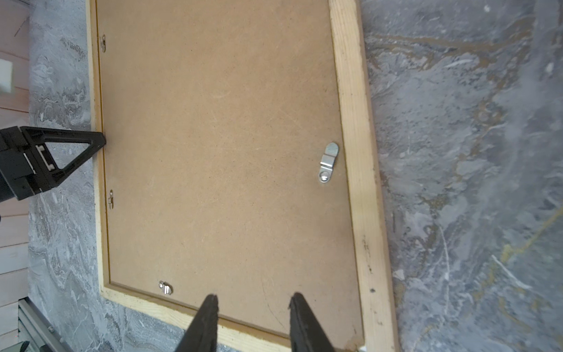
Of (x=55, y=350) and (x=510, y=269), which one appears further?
(x=55, y=350)

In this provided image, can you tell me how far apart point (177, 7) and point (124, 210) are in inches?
8.94

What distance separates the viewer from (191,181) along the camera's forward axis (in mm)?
216

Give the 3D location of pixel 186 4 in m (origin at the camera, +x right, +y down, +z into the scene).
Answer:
(-0.093, -0.157, 0.215)

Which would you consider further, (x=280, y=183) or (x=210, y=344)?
(x=280, y=183)

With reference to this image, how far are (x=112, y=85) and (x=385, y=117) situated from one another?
0.33 metres

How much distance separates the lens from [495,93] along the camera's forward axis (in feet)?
0.41

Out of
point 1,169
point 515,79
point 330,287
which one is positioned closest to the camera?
point 515,79

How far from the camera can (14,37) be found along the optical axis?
49.2 cm

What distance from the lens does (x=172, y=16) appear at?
225mm

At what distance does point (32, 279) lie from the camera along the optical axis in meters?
0.47

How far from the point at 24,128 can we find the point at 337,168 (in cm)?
30.9

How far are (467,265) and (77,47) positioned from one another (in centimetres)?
54.4

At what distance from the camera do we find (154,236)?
0.796 feet

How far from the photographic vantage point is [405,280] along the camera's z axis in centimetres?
14.0

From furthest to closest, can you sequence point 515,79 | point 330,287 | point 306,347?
point 330,287 > point 515,79 > point 306,347

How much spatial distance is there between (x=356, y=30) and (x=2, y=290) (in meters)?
0.90

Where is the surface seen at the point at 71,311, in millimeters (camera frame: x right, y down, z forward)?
(-367, 222, 361)

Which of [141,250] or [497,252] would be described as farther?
[141,250]

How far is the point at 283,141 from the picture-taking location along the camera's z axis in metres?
0.17

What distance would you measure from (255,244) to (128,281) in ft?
0.67

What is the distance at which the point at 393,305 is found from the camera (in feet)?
0.46

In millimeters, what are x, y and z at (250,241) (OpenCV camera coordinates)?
(-26, 50, 187)
